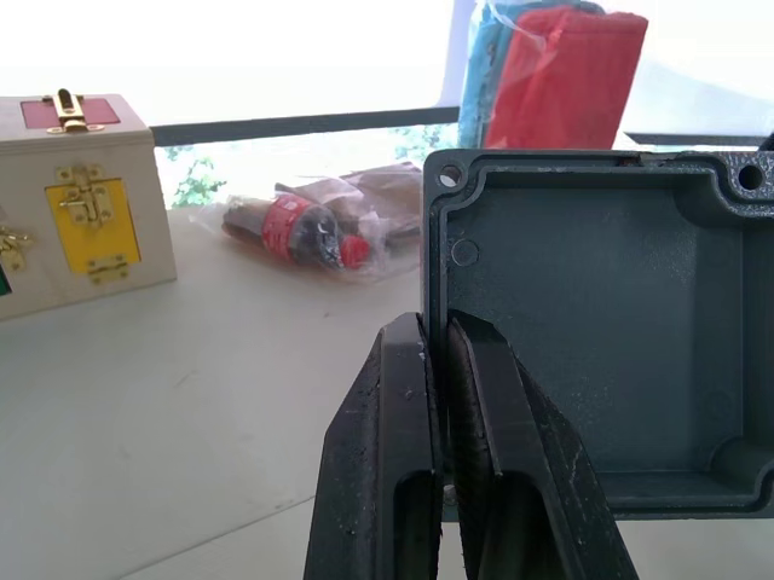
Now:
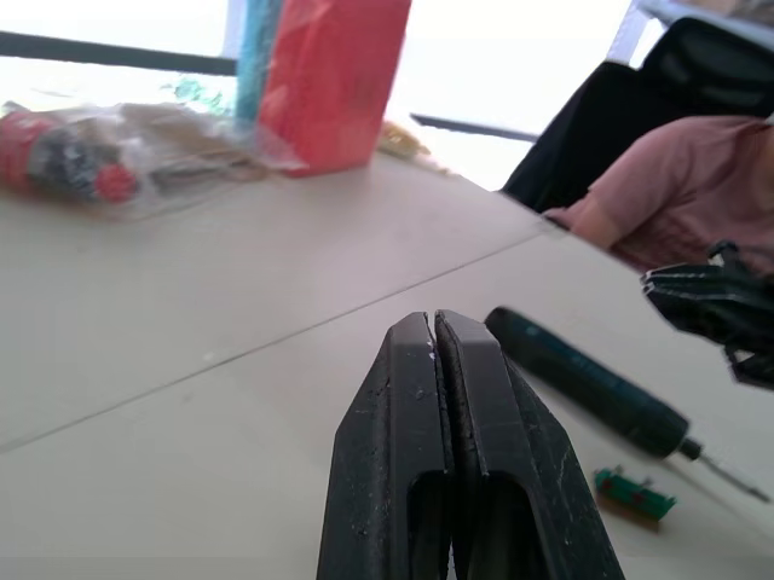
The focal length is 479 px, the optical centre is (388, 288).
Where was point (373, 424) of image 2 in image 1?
on the gripper
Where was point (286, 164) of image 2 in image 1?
hidden
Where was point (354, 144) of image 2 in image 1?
hidden
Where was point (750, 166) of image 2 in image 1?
out of view
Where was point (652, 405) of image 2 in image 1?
out of view
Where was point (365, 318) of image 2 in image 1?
hidden
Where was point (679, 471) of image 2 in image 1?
out of view
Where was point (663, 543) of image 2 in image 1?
out of view
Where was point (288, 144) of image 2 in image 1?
hidden
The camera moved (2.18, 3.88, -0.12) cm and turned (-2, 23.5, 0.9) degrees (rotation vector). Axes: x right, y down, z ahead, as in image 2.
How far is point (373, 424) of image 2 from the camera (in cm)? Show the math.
In image 1: it moves with the camera, so can't triangulate
Depth ≈ 6.8 cm
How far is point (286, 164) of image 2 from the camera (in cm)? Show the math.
In image 1: hidden, so can't triangulate
Depth ≈ 53.1 cm
